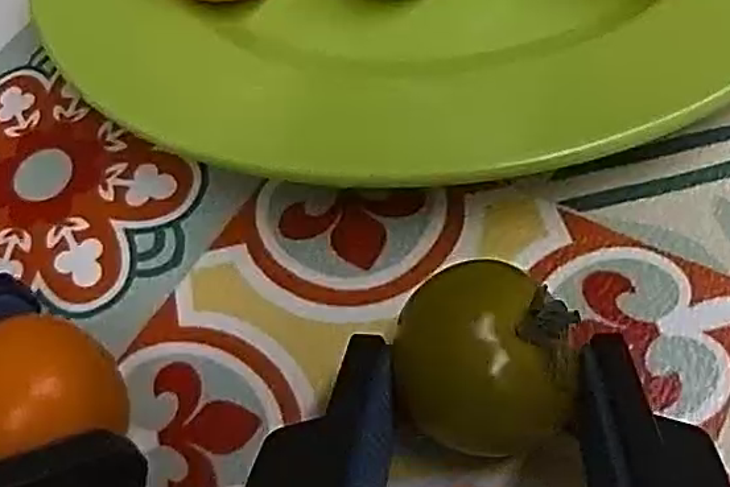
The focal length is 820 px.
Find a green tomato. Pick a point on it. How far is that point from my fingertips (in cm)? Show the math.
Where the fingertips would meet: at (493, 363), depth ≈ 12.9 cm
Green tomato: at (481, 355), depth ≈ 11.0 cm
Forward = object depth - fingertip depth = 11.0 - 12.9 = -1.9 cm
Right of the fingertips ≈ -0.2 cm
Down from the fingertips ≈ -0.6 cm
Straight-line distance = sqrt(forward^2 + right^2 + down^2) = sqrt((-1.9)^2 + (-0.2)^2 + (-0.6)^2) = 2.0 cm
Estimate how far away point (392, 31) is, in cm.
18.1
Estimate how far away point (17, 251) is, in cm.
15.3
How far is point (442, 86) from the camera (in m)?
0.157
